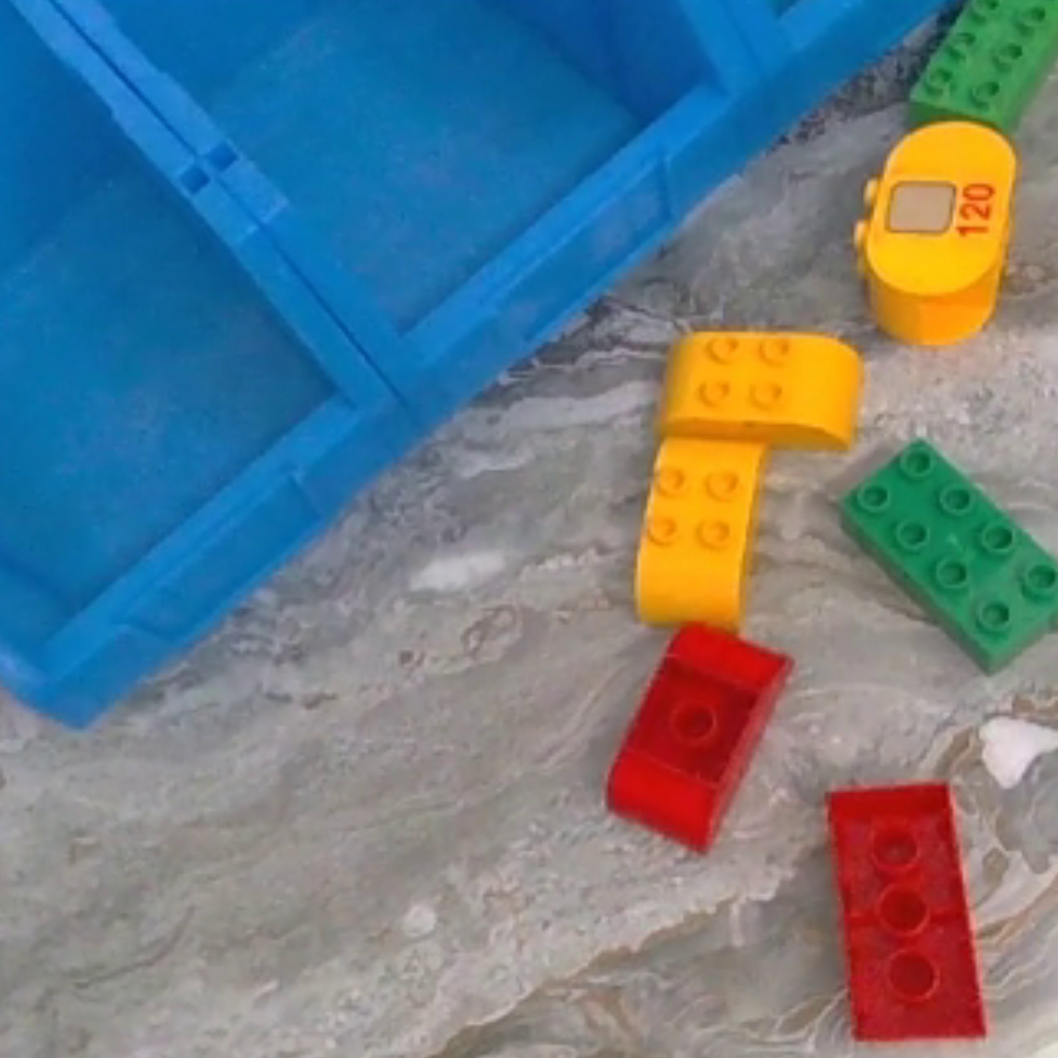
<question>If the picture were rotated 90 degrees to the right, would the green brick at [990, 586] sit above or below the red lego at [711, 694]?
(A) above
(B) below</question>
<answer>B</answer>
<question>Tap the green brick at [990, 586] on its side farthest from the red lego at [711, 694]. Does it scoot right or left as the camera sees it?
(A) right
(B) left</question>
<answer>B</answer>
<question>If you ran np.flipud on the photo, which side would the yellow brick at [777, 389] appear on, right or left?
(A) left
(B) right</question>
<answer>B</answer>
